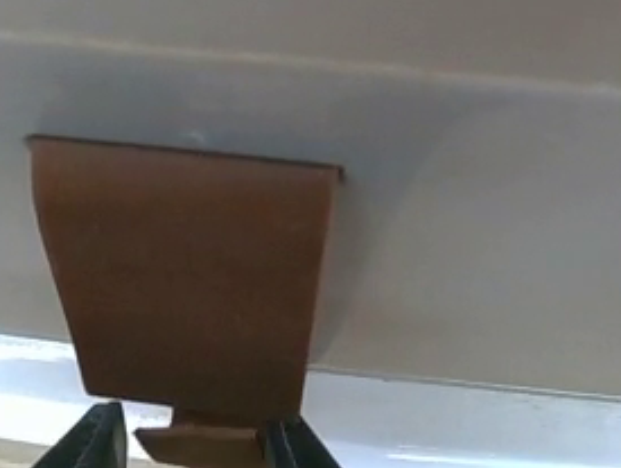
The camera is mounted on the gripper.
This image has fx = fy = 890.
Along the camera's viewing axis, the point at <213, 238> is 8.7cm out.
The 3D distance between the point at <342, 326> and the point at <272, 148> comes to 3.8cm.
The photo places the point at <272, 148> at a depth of 7.9cm.
